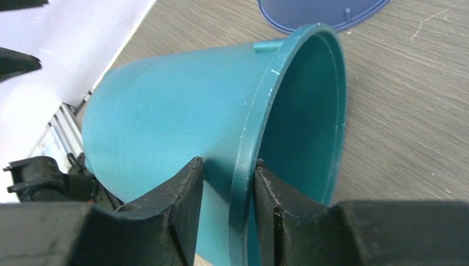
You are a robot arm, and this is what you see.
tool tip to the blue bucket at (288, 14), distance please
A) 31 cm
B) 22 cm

A) 31 cm

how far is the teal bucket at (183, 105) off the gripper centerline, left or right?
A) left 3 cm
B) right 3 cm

A) left 3 cm

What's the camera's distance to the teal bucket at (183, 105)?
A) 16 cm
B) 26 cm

A) 16 cm

